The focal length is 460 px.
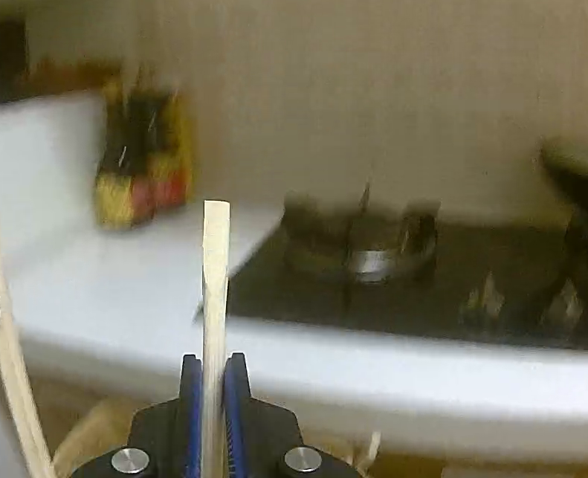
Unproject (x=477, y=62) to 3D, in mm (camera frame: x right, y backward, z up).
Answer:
(349, -757, 322)

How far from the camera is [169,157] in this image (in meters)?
0.83

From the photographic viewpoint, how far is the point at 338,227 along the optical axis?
0.63 meters

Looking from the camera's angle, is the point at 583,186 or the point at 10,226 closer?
the point at 583,186

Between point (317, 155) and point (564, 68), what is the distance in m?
0.53

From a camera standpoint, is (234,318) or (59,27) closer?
(234,318)

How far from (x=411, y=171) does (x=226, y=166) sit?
1.252ft

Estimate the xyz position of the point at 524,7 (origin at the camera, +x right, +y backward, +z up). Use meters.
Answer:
(0.443, -0.693, 0.423)

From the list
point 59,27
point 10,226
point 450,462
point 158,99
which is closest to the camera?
point 450,462

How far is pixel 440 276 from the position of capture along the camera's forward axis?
551 millimetres

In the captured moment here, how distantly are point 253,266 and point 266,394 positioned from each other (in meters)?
0.25

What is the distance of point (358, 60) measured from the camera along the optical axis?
0.81 metres

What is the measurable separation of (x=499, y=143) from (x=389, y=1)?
328 millimetres

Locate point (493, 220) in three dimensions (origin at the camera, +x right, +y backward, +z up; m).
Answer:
(0.359, -0.763, 0.036)

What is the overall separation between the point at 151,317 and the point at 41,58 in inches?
33.34

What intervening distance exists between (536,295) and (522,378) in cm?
16.4

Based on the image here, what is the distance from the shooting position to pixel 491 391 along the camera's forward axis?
1.129ft

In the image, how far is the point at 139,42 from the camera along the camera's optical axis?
2.919 ft

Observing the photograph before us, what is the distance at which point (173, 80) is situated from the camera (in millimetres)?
916

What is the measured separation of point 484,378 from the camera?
0.36m

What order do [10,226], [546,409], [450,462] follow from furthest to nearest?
[10,226] > [450,462] > [546,409]

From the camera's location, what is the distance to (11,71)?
905 millimetres

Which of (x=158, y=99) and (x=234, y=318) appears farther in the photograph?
(x=158, y=99)
